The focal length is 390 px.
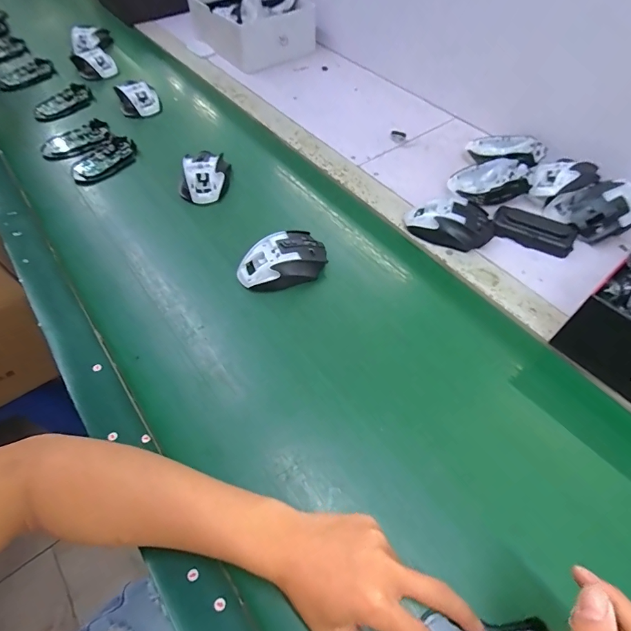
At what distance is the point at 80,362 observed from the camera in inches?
17.28

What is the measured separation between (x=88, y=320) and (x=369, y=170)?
473mm

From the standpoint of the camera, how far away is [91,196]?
62.1 cm

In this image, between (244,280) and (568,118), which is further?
(568,118)

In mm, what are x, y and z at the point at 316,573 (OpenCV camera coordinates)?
(1, 181, 277)

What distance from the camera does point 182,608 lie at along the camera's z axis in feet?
1.03

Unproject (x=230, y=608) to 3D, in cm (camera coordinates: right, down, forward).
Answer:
(-6.8, 23.5, 31.6)

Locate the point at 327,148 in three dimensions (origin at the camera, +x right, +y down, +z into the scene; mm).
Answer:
(20, -285, 674)

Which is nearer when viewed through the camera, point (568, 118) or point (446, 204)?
point (446, 204)

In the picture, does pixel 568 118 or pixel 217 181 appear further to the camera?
pixel 568 118

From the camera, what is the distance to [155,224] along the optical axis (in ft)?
1.89

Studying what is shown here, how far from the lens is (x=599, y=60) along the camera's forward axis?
970mm

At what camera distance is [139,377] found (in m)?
0.44

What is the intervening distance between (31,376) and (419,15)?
44.58 inches

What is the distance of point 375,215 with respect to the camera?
58.6cm

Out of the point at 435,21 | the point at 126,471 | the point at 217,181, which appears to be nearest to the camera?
the point at 126,471

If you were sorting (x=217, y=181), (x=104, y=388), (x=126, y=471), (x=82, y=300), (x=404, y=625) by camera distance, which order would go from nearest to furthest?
(x=404, y=625) → (x=126, y=471) → (x=104, y=388) → (x=82, y=300) → (x=217, y=181)

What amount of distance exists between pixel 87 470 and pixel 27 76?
88.0cm

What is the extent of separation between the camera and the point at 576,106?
1.02 meters

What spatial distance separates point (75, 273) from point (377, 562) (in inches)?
19.37

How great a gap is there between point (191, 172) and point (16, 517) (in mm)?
469

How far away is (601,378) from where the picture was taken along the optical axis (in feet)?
1.36

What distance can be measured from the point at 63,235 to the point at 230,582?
0.51 metres
